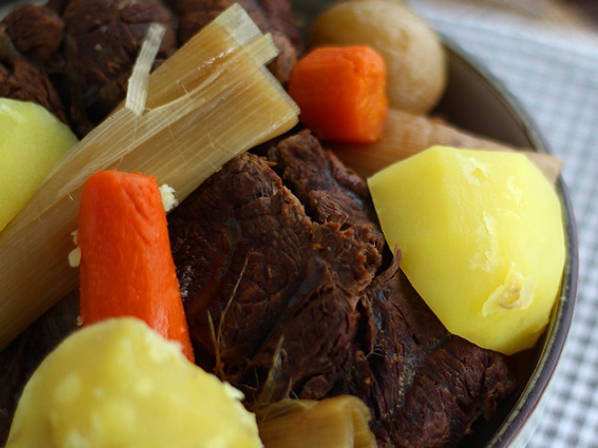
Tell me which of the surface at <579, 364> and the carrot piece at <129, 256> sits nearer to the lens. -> carrot piece at <129, 256>
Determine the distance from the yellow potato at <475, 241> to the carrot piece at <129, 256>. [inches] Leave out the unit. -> 3.8
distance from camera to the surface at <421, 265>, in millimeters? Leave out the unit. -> 276
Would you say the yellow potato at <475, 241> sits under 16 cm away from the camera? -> nope
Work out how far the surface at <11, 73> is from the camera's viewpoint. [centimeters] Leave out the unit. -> 31.1
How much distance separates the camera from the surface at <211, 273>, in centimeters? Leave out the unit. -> 27.6
